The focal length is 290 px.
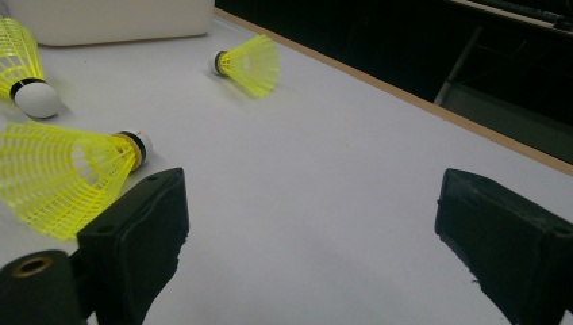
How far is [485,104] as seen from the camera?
1485mm

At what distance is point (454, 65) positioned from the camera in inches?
57.51

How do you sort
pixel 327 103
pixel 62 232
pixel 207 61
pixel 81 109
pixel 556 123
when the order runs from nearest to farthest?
pixel 62 232 → pixel 81 109 → pixel 327 103 → pixel 207 61 → pixel 556 123

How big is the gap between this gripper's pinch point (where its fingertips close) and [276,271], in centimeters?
8.0

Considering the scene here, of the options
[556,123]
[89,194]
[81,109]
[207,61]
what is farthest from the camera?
[556,123]

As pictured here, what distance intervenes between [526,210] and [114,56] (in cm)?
40.3

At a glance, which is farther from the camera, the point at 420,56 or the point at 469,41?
the point at 420,56

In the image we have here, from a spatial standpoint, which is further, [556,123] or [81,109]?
[556,123]

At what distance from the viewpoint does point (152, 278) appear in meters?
0.071

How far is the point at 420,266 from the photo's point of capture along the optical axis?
0.192 metres

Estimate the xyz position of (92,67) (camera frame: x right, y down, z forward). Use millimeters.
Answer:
(-209, -103, 315)

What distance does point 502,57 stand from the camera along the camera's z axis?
1.428 metres

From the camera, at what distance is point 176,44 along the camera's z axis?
0.413 metres

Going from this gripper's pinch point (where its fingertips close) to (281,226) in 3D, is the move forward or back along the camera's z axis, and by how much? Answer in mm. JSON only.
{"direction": "forward", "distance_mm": 83}

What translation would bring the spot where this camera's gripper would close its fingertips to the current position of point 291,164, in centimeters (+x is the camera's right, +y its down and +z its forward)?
(-0.4, -0.5, 13.6)

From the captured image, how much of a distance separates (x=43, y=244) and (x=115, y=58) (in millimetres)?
259

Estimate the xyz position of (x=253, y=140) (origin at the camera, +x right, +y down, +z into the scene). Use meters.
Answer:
(-0.029, -0.020, 0.266)

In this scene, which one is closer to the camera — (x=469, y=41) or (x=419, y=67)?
(x=469, y=41)

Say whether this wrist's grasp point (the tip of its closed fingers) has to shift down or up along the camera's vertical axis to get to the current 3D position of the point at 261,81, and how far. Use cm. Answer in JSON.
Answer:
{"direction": "up", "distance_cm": 10.0}

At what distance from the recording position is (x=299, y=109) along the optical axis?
33.0 cm

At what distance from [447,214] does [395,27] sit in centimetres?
163.4

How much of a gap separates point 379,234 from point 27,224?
0.213 metres

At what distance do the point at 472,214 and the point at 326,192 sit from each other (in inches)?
5.96

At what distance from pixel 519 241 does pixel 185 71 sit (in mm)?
356

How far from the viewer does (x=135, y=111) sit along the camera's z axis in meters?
0.265

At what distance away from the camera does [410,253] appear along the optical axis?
199 mm

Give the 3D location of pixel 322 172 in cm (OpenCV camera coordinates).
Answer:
(3.1, 0.9, 24.8)
